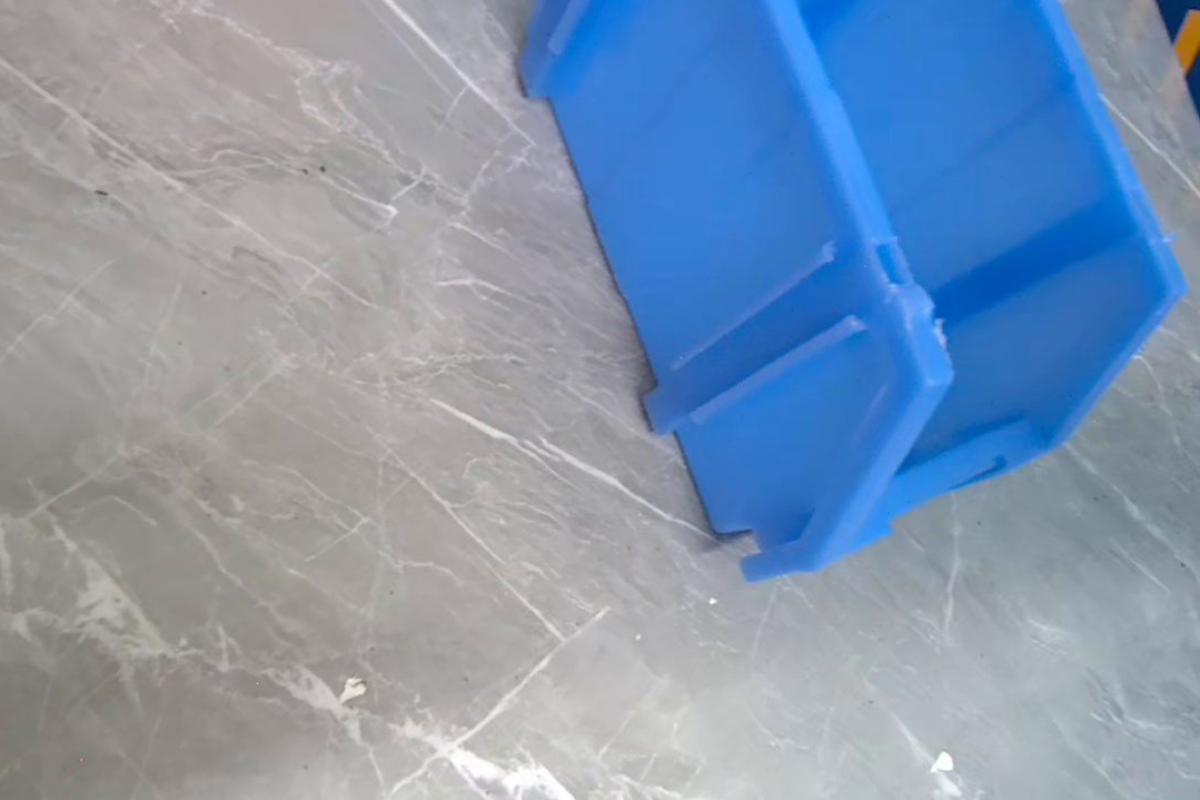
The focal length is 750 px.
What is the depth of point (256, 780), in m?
0.203
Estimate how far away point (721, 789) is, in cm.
26.2
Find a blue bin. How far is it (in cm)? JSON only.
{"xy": [896, 273], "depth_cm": 19.0}
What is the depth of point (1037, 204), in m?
0.288
